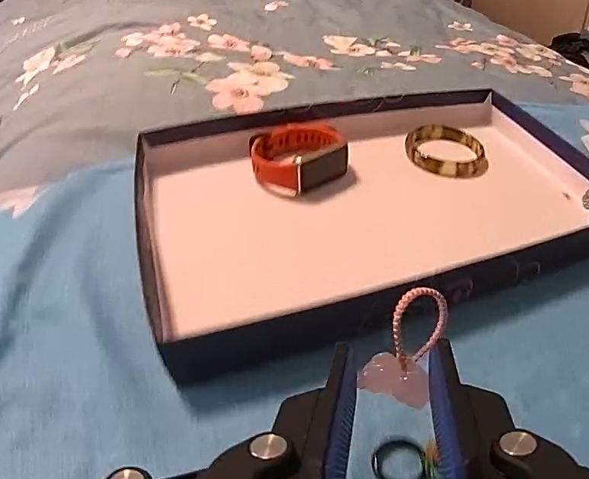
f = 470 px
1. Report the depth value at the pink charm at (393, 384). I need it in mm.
Measured from the camera, the pink charm at (393, 384) is 129 mm away.
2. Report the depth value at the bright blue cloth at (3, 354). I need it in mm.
Measured from the camera, the bright blue cloth at (3, 354) is 206 mm away.
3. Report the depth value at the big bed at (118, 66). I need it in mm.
Measured from the camera, the big bed at (118, 66) is 595 mm away.
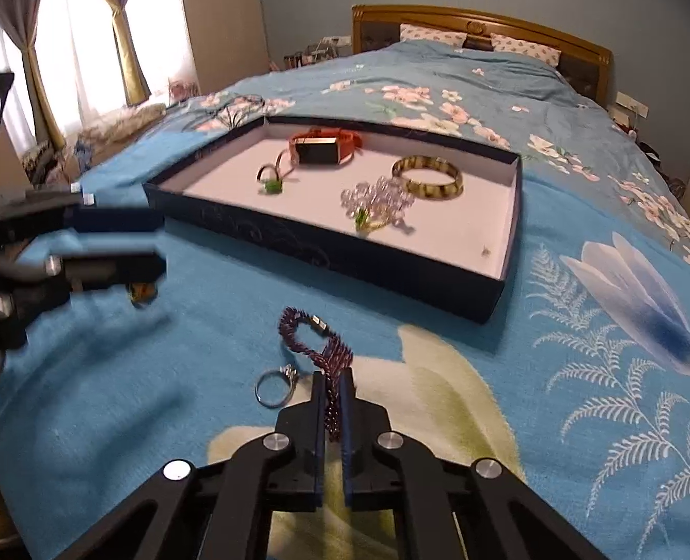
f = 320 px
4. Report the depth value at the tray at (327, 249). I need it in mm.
Measured from the camera, the tray at (327, 249) is 177 mm away.
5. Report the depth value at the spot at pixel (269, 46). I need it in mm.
Measured from the camera, the spot at pixel (269, 46) is 2304 mm away.
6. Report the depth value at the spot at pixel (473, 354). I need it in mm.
Measured from the camera, the spot at pixel (473, 354) is 144 mm away.
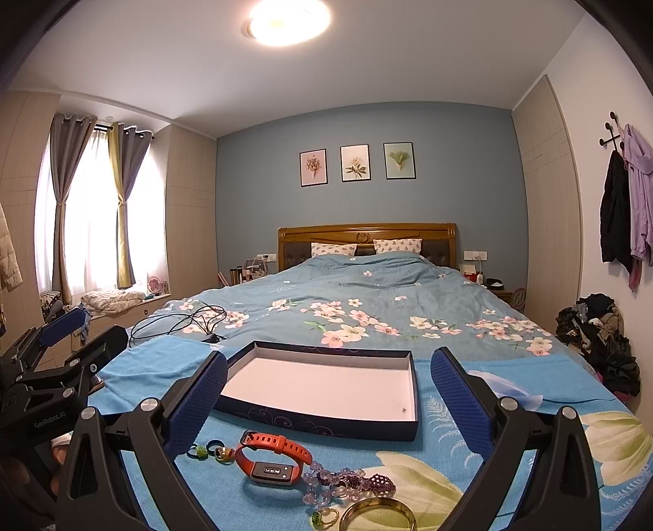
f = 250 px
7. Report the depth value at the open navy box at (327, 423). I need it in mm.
Measured from the camera, the open navy box at (327, 423) is 252 mm away.
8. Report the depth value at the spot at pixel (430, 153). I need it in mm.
Measured from the camera, the spot at pixel (430, 153) is 2115 mm away.
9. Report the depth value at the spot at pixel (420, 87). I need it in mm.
Measured from the camera, the spot at pixel (420, 87) is 1769 mm away.
